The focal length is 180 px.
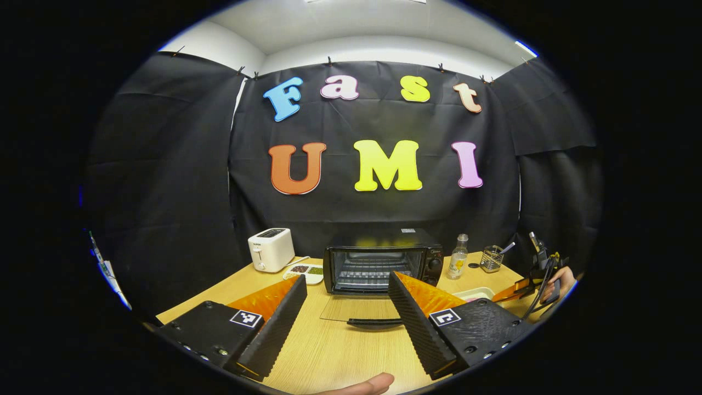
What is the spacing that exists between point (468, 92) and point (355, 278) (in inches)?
55.28

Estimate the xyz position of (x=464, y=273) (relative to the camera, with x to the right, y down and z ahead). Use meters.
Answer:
(0.466, 0.333, 0.536)

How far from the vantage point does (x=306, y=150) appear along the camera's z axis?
2.938 ft

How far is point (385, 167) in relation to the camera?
2.876 feet

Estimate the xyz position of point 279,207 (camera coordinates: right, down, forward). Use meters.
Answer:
(-0.379, 0.044, 0.910)

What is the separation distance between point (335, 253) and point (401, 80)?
1147mm

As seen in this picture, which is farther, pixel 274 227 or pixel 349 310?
pixel 274 227

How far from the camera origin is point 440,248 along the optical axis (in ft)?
1.412

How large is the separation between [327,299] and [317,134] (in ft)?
2.887

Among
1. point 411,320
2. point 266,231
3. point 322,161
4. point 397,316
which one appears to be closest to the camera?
point 411,320

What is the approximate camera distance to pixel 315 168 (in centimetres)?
89.9

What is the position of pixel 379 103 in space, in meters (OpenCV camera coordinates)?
(0.176, -0.633, 0.853)

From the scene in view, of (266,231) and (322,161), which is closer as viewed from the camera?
(266,231)

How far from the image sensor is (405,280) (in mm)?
125

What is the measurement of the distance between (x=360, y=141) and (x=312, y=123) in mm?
299

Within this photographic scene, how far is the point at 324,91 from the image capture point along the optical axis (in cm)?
86.6

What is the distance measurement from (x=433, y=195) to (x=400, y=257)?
41.1cm

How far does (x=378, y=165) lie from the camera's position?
2.883 ft

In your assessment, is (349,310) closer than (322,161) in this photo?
Yes

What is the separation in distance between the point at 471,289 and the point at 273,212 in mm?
1015

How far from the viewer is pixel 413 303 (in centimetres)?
8.7

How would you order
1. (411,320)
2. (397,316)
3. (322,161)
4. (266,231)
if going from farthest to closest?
(322,161) → (266,231) → (397,316) → (411,320)

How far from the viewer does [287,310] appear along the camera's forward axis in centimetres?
8.9
